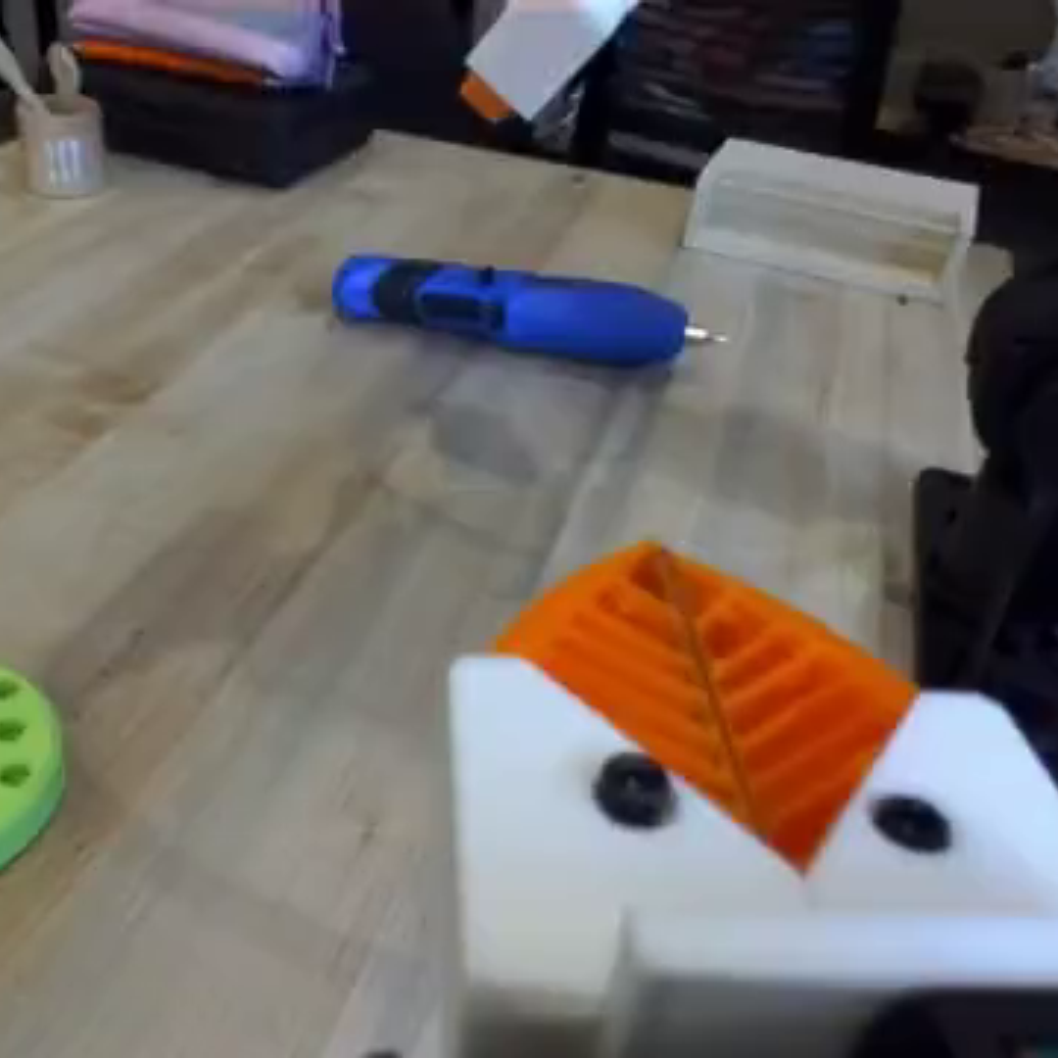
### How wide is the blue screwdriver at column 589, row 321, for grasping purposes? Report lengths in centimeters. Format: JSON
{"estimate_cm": 4.3}

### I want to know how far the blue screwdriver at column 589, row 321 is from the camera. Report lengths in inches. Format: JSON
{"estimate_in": 23.5}

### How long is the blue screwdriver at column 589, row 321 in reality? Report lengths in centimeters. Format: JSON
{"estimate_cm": 23.2}

